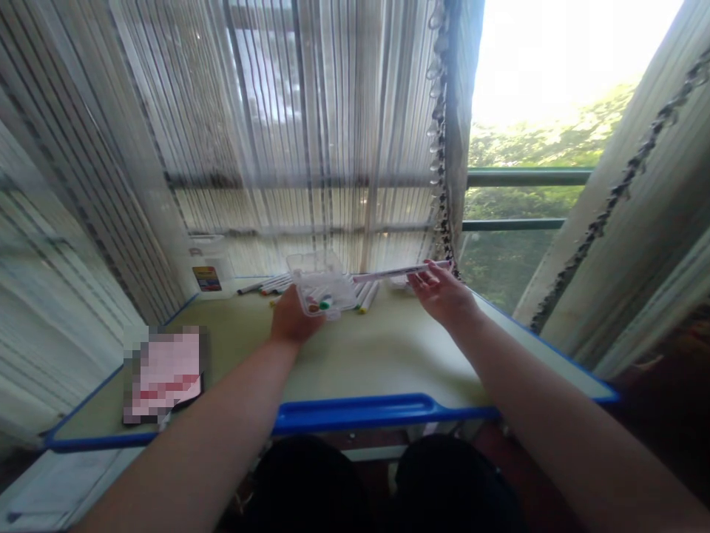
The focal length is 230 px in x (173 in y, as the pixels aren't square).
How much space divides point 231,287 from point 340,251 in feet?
0.911

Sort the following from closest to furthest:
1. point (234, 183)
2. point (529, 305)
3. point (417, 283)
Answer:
point (417, 283) → point (234, 183) → point (529, 305)

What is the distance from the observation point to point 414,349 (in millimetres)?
371

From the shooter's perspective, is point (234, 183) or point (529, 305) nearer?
point (234, 183)

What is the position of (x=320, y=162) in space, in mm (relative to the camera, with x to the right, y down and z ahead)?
(-65, -254, 426)

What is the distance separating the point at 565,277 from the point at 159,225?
2.822ft

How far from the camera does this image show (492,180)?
1.804 ft

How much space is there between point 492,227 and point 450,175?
11.29 inches

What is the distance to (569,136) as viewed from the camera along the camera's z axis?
15.676ft

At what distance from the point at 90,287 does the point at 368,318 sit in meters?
0.641

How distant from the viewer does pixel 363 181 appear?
482mm

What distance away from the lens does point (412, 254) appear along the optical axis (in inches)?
24.65

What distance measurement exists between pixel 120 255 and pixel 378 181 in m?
0.493

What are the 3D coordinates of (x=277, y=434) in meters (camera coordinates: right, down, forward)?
(-0.079, 0.227, 0.230)

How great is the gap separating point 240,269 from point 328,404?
45.5 centimetres

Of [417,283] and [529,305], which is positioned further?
[529,305]

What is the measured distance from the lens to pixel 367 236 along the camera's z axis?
563mm

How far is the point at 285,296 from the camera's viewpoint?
13.66 inches

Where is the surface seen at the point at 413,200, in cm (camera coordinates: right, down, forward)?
(12.9, -19.7, 53.8)

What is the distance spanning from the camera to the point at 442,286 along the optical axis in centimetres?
33.7

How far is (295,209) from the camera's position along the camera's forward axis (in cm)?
47.8

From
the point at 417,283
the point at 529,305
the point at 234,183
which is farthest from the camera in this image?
the point at 529,305

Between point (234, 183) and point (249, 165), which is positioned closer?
point (249, 165)
